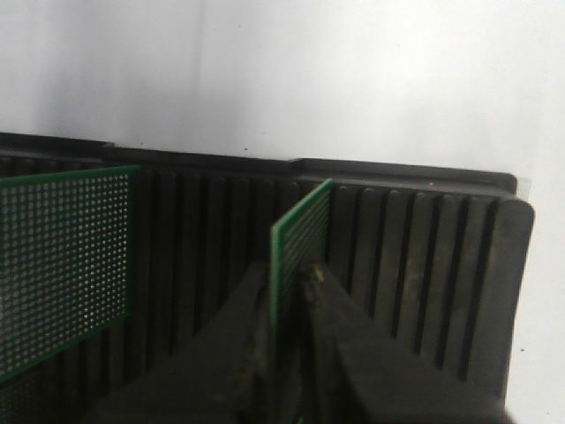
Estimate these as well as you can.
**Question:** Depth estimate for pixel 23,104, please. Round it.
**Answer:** 20 cm

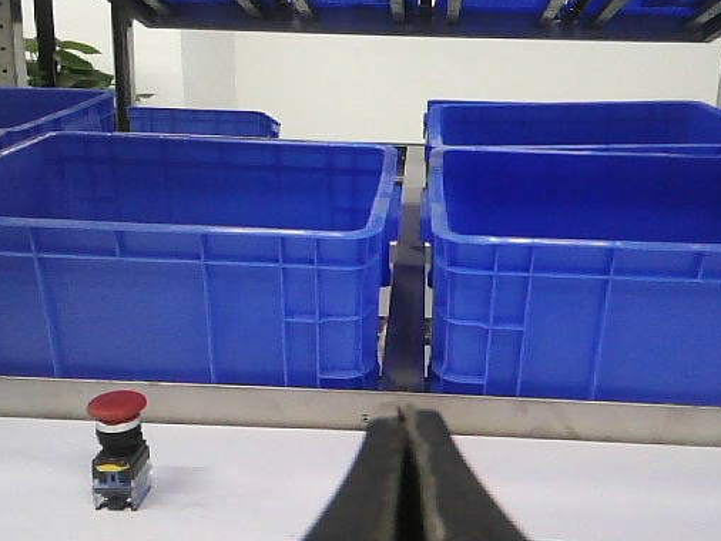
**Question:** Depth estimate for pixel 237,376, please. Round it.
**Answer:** 62 cm

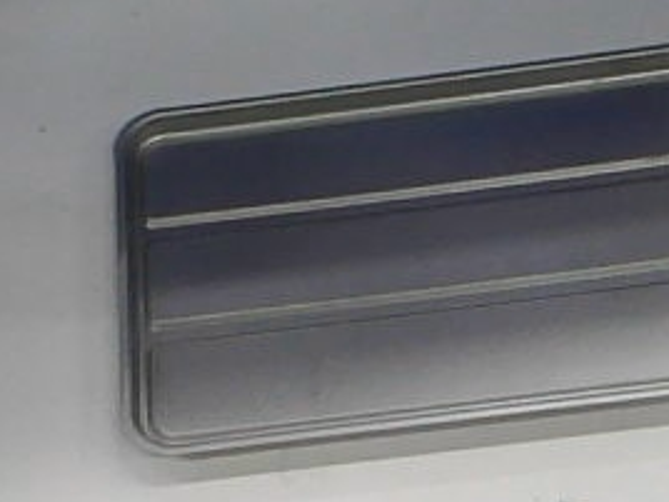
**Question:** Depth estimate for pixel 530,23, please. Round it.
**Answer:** 49 cm

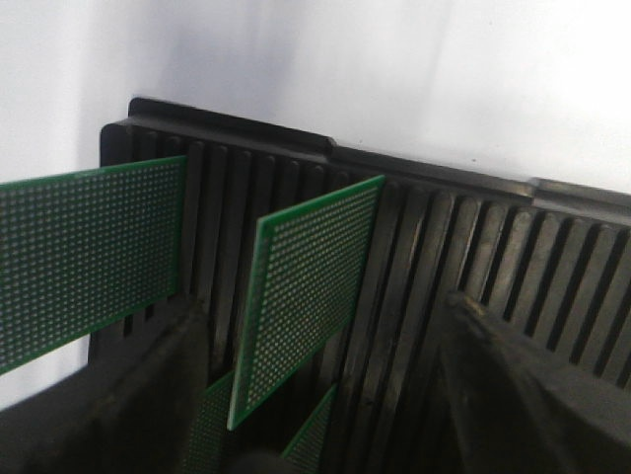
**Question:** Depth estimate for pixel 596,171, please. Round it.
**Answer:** 20 cm

